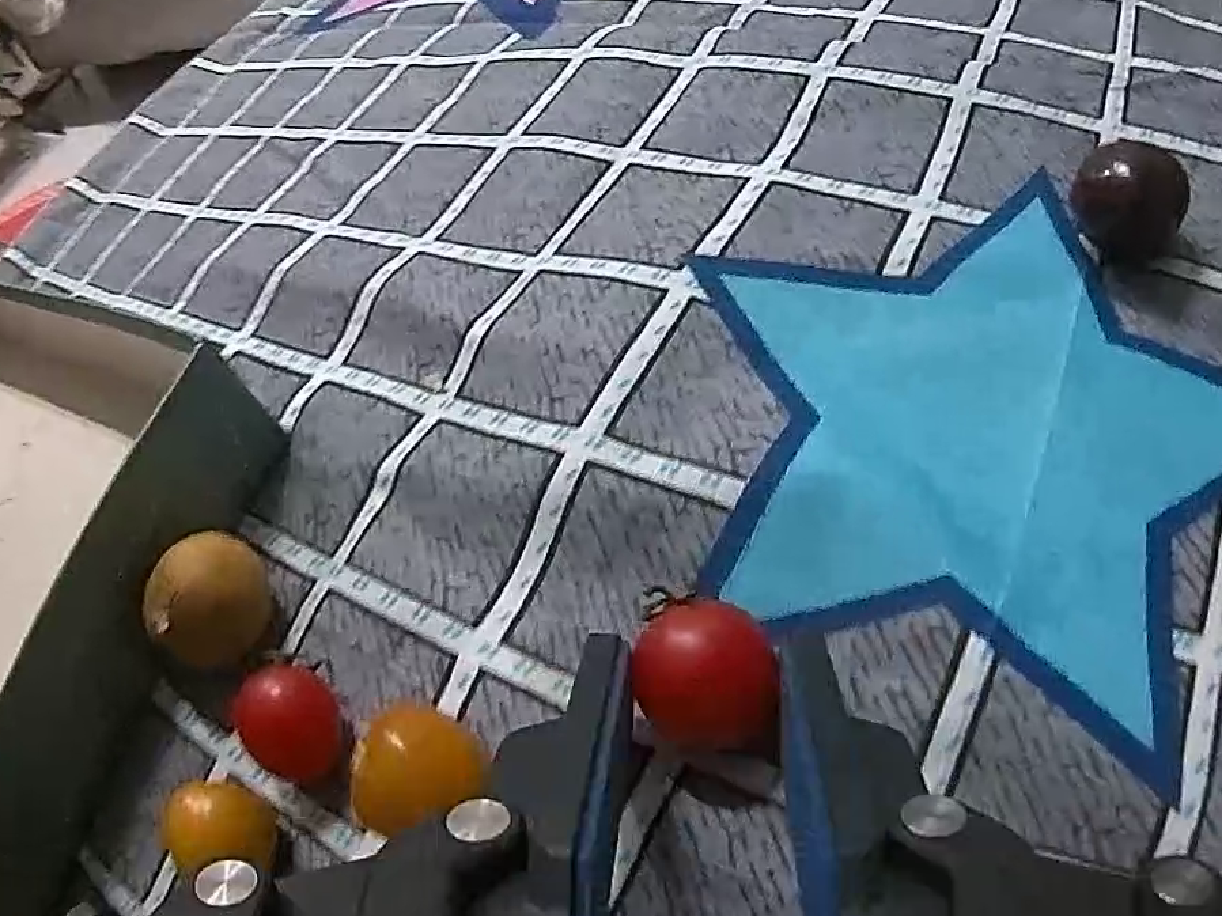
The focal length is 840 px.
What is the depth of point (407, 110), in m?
0.248
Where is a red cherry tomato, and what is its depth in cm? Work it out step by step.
Position in the image: (700, 666)
Edge pixels: (704, 598), (704, 749)
Apparent size = 749 − 598 = 151 px
True size ≈ 2.2 cm
Distance from the camera = focal length × true size ÷ apparent size = 840 × 2.2 ÷ 151 = 12.2 cm
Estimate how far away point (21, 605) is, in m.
0.164
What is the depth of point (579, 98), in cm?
22.8
